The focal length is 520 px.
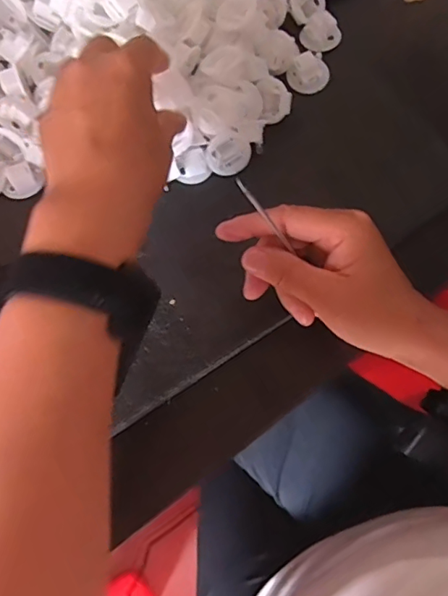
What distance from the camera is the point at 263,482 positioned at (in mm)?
493

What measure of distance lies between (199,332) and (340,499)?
0.216 meters

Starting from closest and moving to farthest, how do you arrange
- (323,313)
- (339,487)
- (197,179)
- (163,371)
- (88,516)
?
(88,516), (323,313), (163,371), (197,179), (339,487)

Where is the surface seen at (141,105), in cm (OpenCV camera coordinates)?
(-4.4, -10.2, 27.6)

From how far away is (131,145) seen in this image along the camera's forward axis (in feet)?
0.868

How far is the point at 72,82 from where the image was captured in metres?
0.272

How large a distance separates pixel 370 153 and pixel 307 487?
0.287 m

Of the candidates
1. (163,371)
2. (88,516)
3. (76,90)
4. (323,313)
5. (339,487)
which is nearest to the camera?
(88,516)

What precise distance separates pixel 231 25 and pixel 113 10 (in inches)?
3.55

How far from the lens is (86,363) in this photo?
222 mm

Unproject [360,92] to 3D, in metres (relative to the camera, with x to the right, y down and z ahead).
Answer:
(0.105, -0.159, 0.400)

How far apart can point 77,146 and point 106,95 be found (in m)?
0.034

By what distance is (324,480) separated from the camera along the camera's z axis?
1.497ft

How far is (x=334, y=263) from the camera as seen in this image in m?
0.306

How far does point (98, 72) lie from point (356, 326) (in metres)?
0.201

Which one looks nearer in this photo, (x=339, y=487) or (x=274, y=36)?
(x=274, y=36)

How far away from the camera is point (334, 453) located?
450mm

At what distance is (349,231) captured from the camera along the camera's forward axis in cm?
30.0

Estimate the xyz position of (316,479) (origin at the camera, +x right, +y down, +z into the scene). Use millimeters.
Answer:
(81, 158, 459)

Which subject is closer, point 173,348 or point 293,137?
point 173,348

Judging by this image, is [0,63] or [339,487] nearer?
[0,63]

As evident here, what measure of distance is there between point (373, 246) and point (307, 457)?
0.230 metres

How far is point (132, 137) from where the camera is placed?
10.49 inches
